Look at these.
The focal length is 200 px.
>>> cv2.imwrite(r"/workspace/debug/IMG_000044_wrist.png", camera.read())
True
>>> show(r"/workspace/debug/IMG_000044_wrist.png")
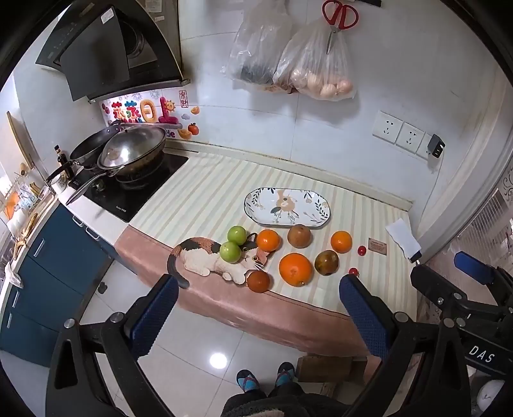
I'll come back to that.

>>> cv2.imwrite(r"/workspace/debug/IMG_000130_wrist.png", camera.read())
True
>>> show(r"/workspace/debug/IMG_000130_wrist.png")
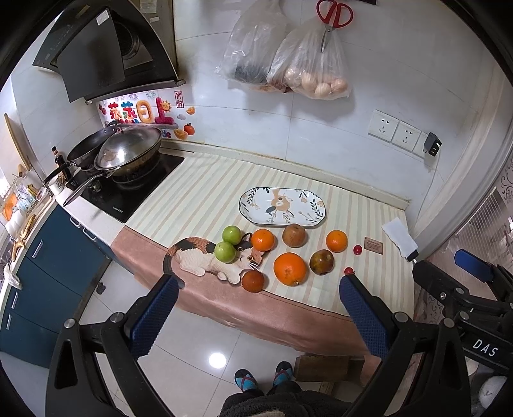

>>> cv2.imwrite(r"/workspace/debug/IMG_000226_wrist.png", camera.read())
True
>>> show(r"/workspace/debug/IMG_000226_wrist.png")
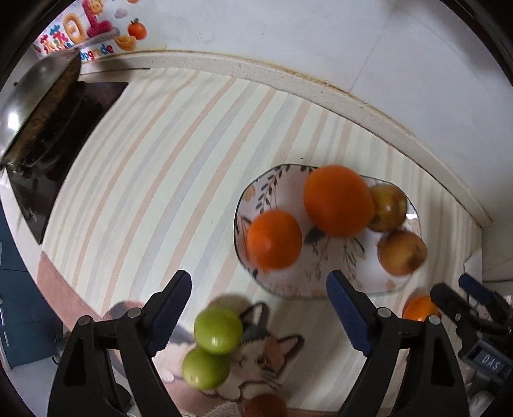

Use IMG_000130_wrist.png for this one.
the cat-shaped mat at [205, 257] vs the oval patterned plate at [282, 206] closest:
The cat-shaped mat
